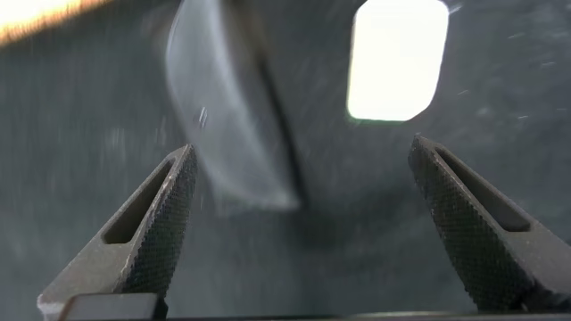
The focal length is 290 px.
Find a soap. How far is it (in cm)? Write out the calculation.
Position in the image: (398, 58)
Edges: (349, 56), (441, 63)
Apparent size = sqrt((441 - 349)**2 + (63 - 56)**2) = 92 px
Physical size ~ 7.6 cm
Distance = focal length * physical size / apparent size = 290 * 7.6 / 92 = 24.0 cm
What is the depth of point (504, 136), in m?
0.250
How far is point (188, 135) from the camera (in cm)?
23.6
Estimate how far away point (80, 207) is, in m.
0.243
